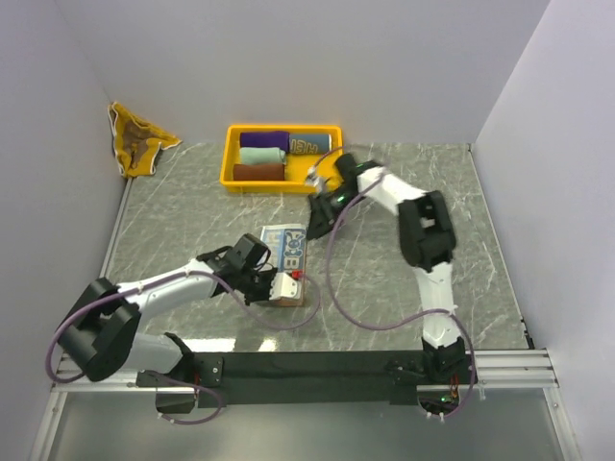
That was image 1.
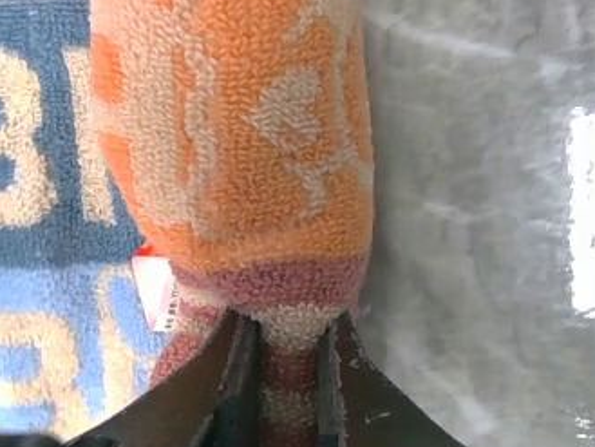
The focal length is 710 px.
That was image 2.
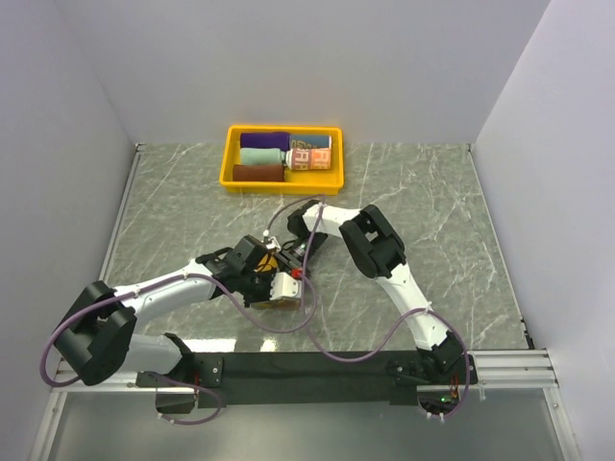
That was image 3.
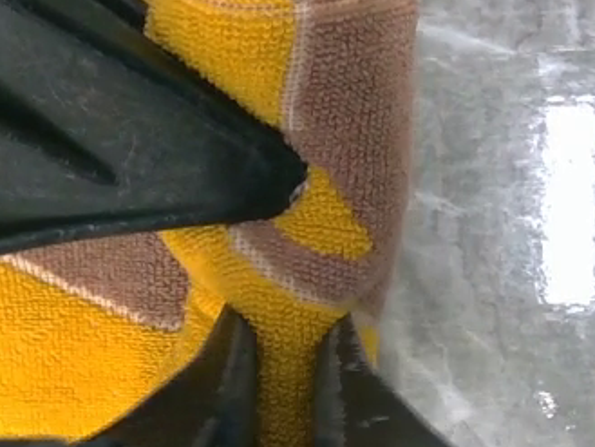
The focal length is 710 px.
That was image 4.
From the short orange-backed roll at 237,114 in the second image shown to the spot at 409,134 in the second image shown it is 5.2 cm.
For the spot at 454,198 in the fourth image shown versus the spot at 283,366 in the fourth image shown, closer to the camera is the spot at 283,366 in the fourth image shown.
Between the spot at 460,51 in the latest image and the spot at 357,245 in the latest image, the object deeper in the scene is the spot at 460,51 in the latest image.
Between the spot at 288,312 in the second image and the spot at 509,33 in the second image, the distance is 7.6 cm.
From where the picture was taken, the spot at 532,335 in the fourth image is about 16.8 cm away.
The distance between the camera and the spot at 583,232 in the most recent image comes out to 16.0 cm.
